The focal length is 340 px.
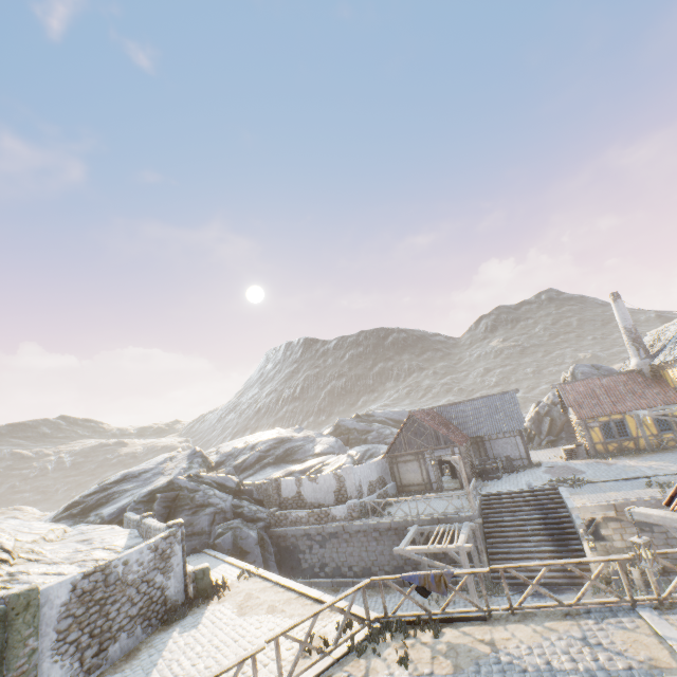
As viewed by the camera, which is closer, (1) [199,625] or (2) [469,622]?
(2) [469,622]

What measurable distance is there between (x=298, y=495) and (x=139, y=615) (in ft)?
43.0

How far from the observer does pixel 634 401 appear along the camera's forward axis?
82.7ft

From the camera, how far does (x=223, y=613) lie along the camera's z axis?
12.6 m

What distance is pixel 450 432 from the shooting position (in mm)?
25781

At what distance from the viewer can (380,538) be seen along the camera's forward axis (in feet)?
66.2

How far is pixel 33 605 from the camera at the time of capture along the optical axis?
911cm

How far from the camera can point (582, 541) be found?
15.9 meters

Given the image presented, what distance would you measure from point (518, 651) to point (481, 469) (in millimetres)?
20488

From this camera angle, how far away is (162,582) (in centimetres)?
1313

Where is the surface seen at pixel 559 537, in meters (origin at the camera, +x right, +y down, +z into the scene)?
(11.52, 10.42, 17.69)

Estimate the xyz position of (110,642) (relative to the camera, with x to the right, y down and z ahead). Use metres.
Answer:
(-7.29, 9.73, 10.83)

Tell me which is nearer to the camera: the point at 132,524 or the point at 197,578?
the point at 197,578

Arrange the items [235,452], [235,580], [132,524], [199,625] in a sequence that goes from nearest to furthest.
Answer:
1. [199,625]
2. [235,580]
3. [132,524]
4. [235,452]

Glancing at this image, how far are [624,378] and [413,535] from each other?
72.6 feet

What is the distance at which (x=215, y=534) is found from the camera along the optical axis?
856 inches

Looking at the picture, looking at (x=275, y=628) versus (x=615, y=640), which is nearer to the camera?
(x=615, y=640)

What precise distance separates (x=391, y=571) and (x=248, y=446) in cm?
2193

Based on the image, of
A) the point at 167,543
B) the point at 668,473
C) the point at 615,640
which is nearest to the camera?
the point at 615,640

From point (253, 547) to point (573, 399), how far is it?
2656cm

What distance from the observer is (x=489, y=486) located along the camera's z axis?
77.0ft

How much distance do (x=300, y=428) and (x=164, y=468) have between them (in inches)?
670

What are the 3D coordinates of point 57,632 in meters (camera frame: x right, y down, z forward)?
(-7.96, 8.32, 9.59)
